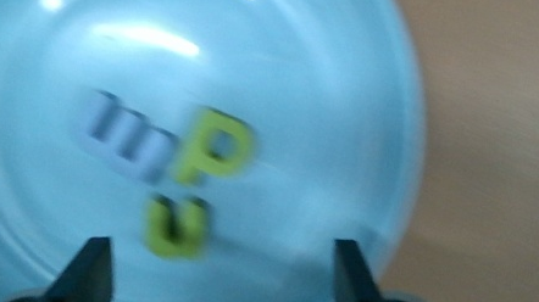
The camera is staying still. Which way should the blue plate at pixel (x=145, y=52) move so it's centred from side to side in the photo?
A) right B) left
A

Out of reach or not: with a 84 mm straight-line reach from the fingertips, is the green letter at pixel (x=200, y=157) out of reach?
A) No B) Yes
A

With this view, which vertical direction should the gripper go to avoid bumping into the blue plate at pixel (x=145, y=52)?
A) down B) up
A

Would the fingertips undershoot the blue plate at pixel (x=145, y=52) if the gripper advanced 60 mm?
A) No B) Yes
A

